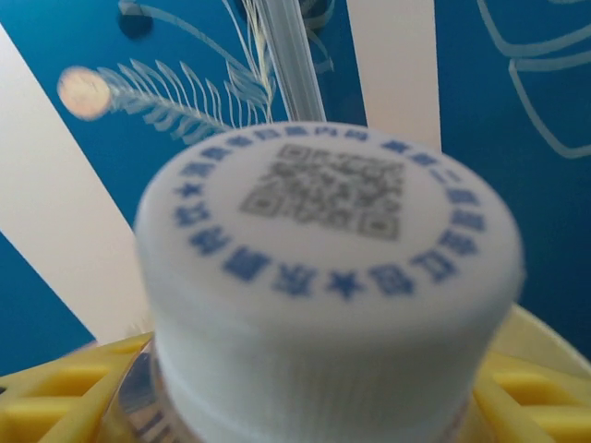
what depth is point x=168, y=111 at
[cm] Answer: 43.3 centimeters
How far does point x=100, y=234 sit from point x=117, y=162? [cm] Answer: 9.9 centimeters
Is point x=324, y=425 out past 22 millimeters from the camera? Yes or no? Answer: yes
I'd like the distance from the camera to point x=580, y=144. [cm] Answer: 19.9 centimeters
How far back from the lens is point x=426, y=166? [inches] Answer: 2.7 inches
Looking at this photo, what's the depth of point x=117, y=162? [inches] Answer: 17.1 inches
